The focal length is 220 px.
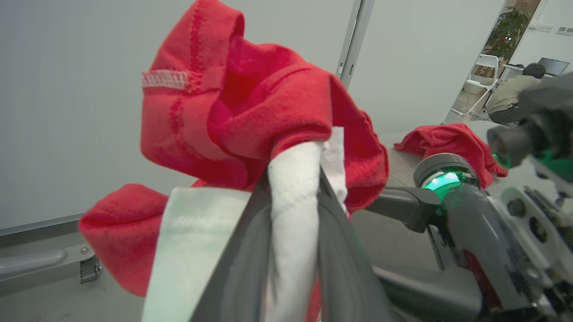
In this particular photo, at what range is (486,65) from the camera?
2216 mm

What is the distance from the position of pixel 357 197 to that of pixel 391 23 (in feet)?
2.734

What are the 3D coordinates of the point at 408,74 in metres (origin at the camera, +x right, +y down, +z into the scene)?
(0.519, -0.339, 0.919)

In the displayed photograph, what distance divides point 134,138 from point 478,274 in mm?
621

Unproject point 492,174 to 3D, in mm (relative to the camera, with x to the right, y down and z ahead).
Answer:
(440, 45, 450)

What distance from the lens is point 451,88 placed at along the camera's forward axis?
1159mm

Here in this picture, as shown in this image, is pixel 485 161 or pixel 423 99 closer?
pixel 485 161

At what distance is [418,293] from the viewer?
0.083 metres

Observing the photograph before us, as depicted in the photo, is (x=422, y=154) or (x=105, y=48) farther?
(x=422, y=154)

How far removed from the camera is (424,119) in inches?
46.95

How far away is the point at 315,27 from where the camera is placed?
0.609 meters

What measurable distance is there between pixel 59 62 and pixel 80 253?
1.311 ft

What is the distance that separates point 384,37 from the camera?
75.2cm

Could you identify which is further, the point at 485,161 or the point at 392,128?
the point at 392,128

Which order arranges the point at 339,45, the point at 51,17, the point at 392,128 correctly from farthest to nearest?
the point at 392,128 → the point at 339,45 → the point at 51,17

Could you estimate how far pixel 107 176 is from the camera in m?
0.523

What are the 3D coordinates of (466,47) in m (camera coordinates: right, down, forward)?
(0.880, -0.521, 1.030)

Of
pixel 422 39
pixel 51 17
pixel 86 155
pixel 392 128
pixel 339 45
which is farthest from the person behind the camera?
pixel 392 128

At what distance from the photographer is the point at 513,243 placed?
0.087 meters

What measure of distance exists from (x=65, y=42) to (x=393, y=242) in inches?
28.89

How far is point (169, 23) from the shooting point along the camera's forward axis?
1.418 feet

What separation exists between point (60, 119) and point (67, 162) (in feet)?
0.340
